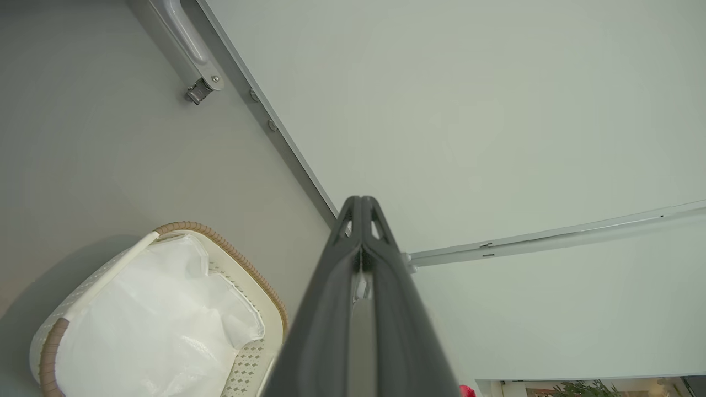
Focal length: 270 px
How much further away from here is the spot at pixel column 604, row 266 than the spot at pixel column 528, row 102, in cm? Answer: 21.9 centimeters
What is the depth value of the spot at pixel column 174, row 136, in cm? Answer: 52.3 centimeters
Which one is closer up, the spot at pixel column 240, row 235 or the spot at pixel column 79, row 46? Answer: the spot at pixel column 79, row 46
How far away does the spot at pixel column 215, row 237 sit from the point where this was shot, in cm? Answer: 38.4 centimeters
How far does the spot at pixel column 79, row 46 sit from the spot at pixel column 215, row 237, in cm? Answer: 39.1 centimeters
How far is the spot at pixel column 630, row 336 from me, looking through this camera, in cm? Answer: 95.5 centimeters
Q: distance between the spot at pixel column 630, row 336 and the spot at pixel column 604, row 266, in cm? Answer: 46.9 centimeters
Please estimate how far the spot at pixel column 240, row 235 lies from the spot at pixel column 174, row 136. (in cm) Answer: 24.6 centimeters
